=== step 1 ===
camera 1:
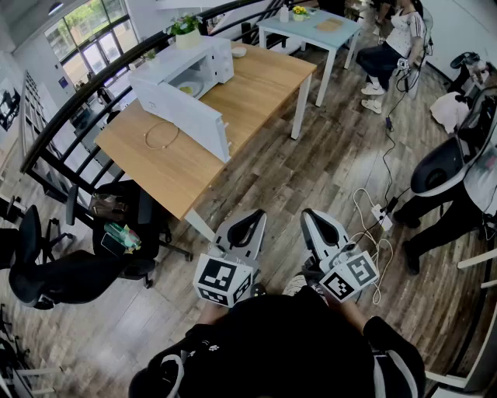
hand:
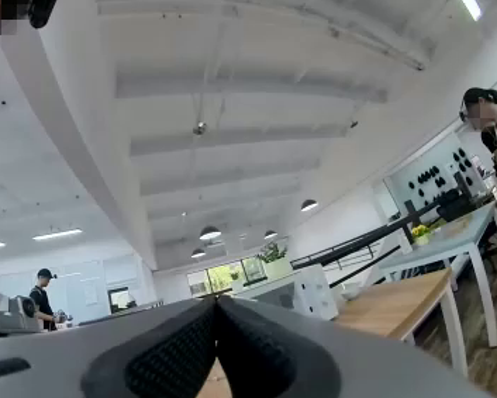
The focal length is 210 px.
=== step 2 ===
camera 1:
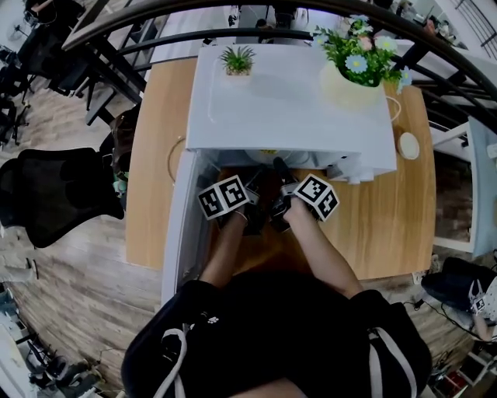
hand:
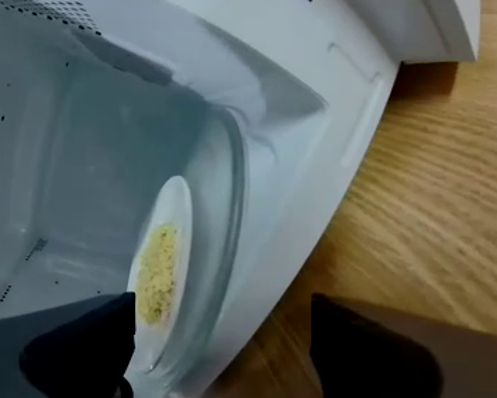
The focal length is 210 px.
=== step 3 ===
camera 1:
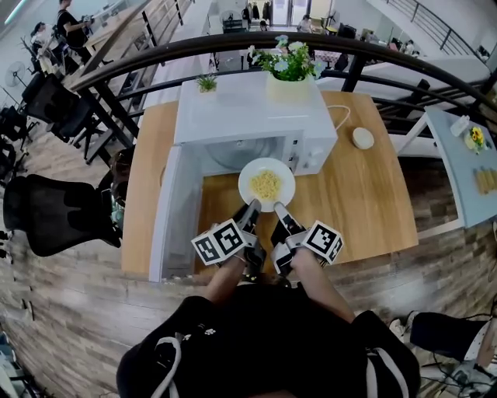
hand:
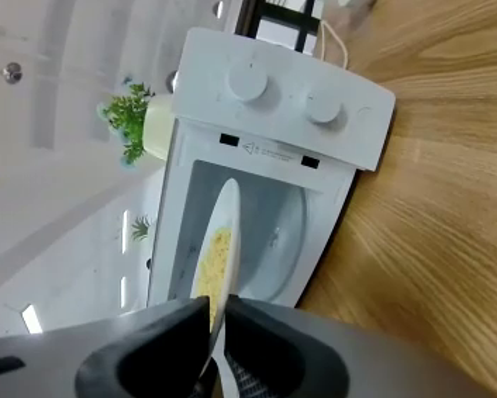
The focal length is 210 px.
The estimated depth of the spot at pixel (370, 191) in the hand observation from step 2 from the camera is 0.1 m.
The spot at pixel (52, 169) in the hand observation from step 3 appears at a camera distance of 1.9 m.
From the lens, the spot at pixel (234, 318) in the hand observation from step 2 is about 0.1 m away.
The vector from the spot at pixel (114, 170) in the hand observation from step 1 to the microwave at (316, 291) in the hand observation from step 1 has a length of 2.3 m.
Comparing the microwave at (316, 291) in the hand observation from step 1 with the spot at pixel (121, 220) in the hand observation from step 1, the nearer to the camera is the microwave at (316, 291) in the hand observation from step 1.
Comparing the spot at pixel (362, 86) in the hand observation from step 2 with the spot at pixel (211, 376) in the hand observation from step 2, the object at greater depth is the spot at pixel (211, 376) in the hand observation from step 2.
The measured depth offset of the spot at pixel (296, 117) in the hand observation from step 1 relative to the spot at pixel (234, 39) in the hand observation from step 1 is 1.9 m.
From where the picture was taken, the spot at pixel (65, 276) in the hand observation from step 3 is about 2.7 m away.
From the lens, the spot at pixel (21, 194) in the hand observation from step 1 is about 2.5 m away.
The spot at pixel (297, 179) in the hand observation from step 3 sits 0.3 m from the camera.
